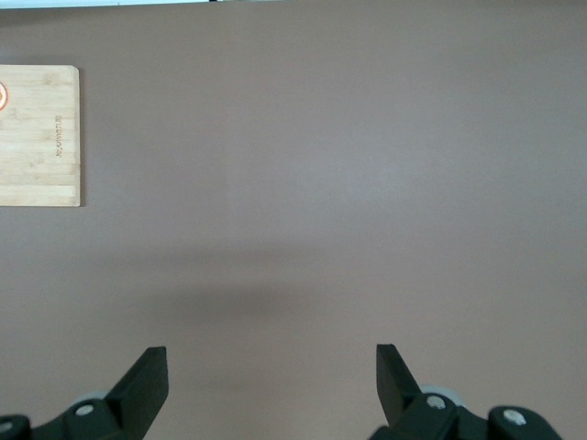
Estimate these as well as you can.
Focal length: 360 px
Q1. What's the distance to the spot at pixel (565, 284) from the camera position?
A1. 59.5 centimeters

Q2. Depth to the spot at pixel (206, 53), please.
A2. 60.0 centimeters

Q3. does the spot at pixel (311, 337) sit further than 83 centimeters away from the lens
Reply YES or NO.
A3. NO

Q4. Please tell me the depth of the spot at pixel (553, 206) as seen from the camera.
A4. 59.0 centimeters

